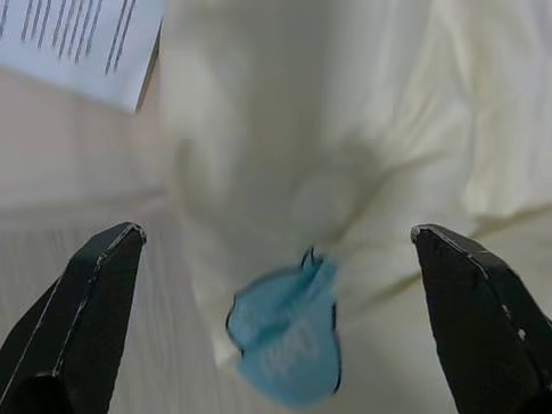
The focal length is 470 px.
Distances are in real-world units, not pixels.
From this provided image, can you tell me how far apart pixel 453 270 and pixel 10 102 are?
0.765ft

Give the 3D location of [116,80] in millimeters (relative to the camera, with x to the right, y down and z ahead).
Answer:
(-82, -66, 233)

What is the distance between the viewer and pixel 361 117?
0.676 ft

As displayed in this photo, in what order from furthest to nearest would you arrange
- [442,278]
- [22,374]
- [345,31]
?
[345,31] → [442,278] → [22,374]

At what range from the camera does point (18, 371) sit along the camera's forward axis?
0.063 meters

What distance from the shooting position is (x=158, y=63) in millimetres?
229

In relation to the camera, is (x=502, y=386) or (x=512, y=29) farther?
(x=512, y=29)

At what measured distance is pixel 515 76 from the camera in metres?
0.214

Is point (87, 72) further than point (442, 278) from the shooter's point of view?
Yes

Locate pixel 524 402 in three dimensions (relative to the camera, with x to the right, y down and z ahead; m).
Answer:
(0.035, 0.028, 0.069)

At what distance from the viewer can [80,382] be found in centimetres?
7.0

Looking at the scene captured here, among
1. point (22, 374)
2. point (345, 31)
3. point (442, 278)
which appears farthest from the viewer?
point (345, 31)

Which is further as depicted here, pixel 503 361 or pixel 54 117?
pixel 54 117

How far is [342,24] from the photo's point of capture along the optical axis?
19.8cm

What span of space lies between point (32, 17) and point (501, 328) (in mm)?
244

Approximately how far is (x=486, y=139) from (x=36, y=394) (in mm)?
211

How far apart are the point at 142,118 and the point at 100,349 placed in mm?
181

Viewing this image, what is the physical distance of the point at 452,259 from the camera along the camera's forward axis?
0.095m

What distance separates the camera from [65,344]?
0.067 meters

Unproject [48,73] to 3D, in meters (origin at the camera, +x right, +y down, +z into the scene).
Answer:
(-0.118, -0.069, 0.230)

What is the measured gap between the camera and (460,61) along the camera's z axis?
0.686 ft

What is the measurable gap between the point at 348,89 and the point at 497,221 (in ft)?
0.333
